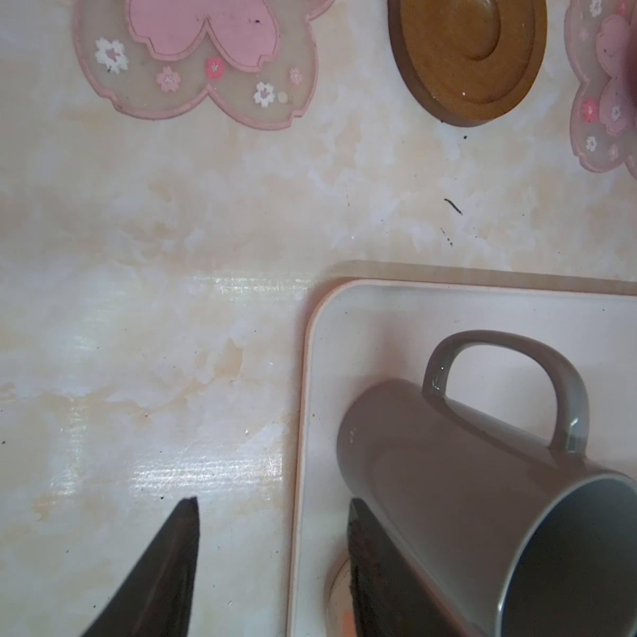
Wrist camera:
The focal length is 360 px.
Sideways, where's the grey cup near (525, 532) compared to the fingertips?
Should be 80 mm to the right.

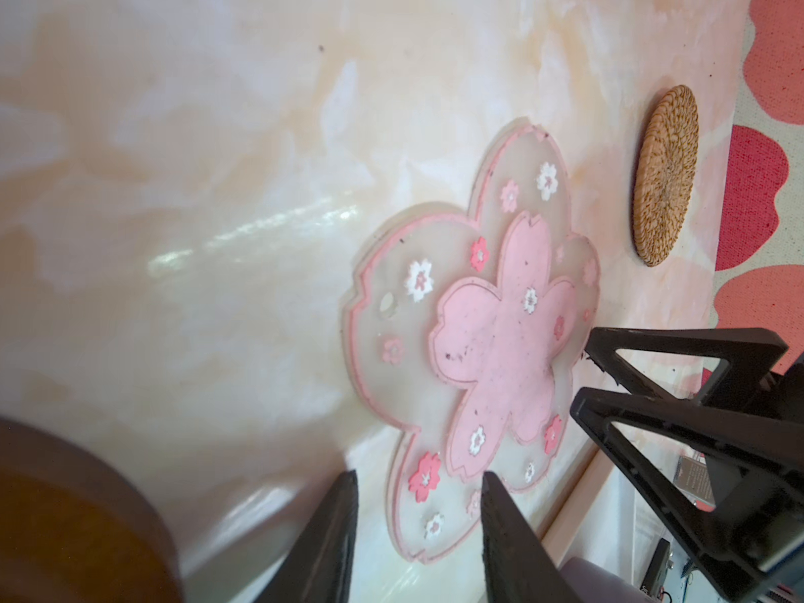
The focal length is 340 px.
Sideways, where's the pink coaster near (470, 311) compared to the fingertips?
Should be 18 mm to the right.

